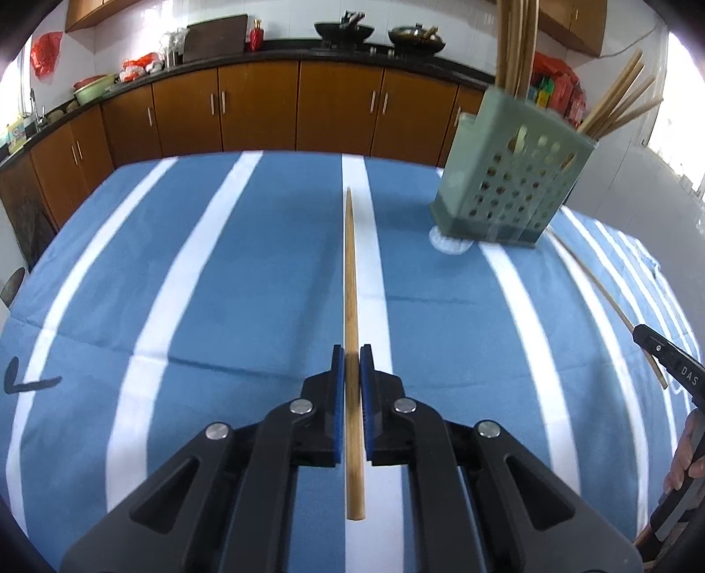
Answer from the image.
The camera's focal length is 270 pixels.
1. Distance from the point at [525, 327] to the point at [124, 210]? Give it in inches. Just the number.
16.0
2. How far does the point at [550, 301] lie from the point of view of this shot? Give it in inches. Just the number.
8.0
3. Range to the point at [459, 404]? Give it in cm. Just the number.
13.6
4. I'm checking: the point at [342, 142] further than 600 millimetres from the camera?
yes
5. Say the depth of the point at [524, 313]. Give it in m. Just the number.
0.189
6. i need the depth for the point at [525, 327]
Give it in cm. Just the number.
17.9
